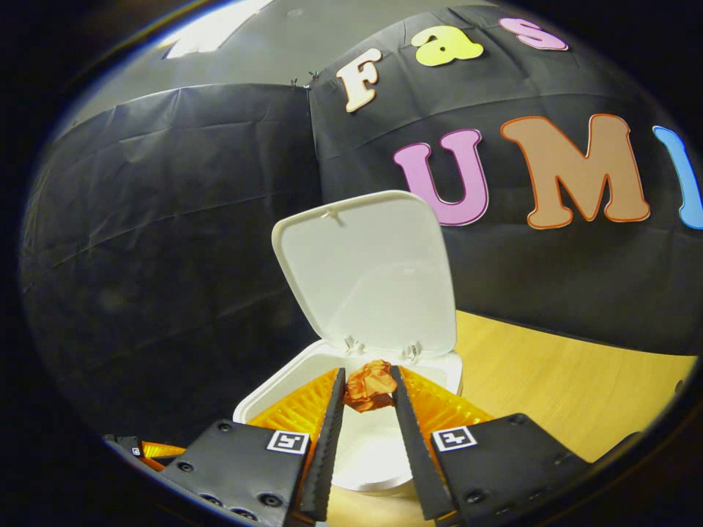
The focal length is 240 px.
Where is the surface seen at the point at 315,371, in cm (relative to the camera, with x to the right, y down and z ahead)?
(-5.0, 16.0, 28.7)

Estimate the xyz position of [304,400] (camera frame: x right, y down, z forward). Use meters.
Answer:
(-0.025, 0.077, 0.102)

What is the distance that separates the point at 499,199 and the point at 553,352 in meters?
0.471

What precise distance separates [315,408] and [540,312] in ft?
2.307

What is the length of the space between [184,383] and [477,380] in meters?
1.187

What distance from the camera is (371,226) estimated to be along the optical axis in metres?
0.217

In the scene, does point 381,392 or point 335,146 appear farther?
point 335,146

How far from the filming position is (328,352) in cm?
30.2

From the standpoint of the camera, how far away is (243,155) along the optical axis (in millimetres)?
866

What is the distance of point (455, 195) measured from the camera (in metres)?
0.628

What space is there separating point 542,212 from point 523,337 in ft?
1.252

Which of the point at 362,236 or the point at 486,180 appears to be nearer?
the point at 362,236

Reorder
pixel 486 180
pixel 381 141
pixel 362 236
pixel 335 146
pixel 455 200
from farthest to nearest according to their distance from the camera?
pixel 335 146 → pixel 381 141 → pixel 455 200 → pixel 486 180 → pixel 362 236

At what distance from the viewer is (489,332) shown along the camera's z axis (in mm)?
591

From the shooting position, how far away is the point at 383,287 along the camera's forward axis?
245 millimetres

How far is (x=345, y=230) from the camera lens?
0.763 ft

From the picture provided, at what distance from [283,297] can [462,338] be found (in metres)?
0.769

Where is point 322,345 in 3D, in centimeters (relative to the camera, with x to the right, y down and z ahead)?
(-4.2, 13.0, 32.2)

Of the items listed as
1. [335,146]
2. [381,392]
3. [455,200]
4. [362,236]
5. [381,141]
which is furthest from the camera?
[335,146]

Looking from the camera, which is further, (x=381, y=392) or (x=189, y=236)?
(x=189, y=236)

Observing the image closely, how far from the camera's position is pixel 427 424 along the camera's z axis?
7.6cm

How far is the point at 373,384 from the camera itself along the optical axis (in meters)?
0.124

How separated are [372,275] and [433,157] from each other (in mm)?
580
